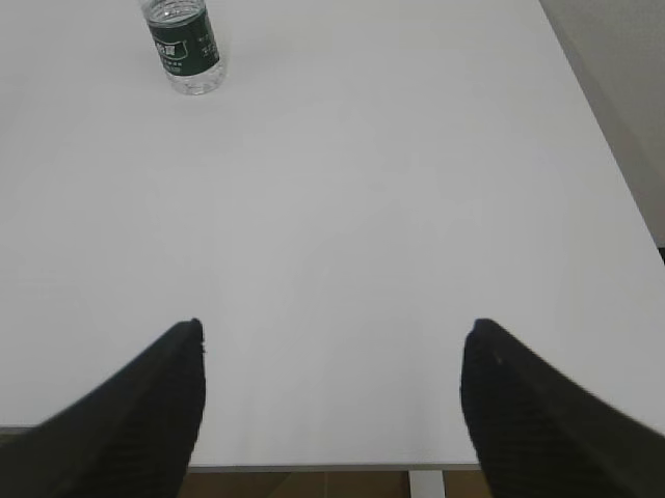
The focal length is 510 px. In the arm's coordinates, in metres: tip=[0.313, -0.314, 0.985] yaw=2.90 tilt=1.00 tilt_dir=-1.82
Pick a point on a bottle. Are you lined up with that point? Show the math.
Bottle: pixel (186, 47)
Spot straight below the gripper: (320, 472)
Offset right in the picture ≈ -0.129 m
Offset up in the picture ≈ 0.376 m
Picture right, in the arm's axes = (cos(yaw), sin(yaw)) = (cos(2.90), sin(2.90)) = (-0.971, 0.239)
Picture up, in the arm's axes = (-sin(yaw), cos(yaw)) = (-0.239, -0.971)
Move = offset right × picture right + offset up × picture up = -0.129 × (-0.971, 0.239) + 0.376 × (-0.239, -0.971) = (0.035, -0.396) m
Goal = tip + move = (0.313, -0.314) + (0.035, -0.396) = (0.348, -0.710) m
Length of the move = √(0.035² + (-0.396)²) = 0.398 m
Lined up (within 0.02 m)? 0.398 ≥ 0.02, so no
